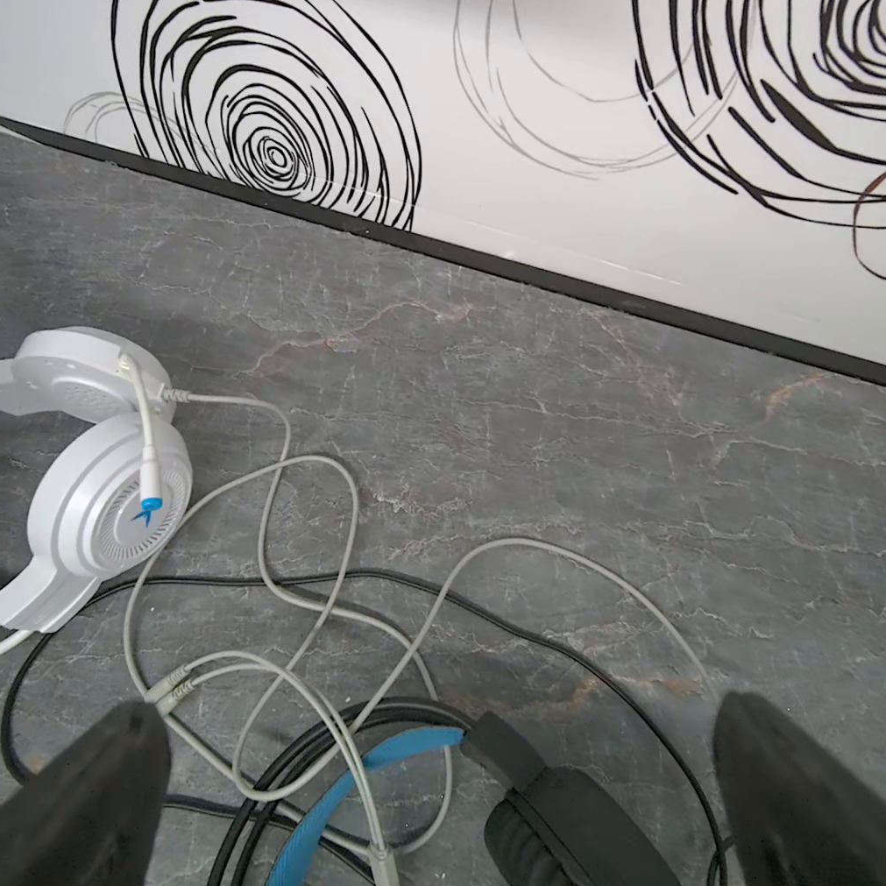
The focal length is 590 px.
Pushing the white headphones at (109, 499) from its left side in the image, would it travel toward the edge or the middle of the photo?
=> The middle.
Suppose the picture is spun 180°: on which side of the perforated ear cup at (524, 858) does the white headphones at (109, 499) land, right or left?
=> Right.
